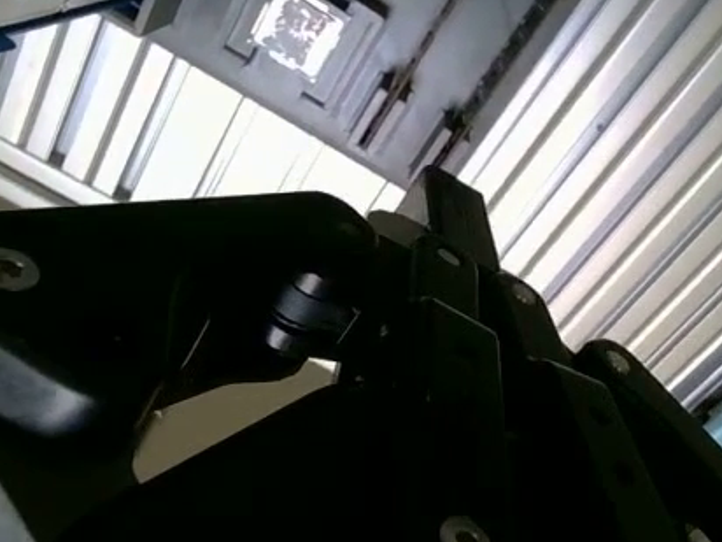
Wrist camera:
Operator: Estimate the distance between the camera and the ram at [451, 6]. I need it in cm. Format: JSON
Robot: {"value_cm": 31.2}
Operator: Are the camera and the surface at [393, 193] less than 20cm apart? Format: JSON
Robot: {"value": false}
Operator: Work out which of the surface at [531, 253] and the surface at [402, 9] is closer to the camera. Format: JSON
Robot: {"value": "surface at [402, 9]"}
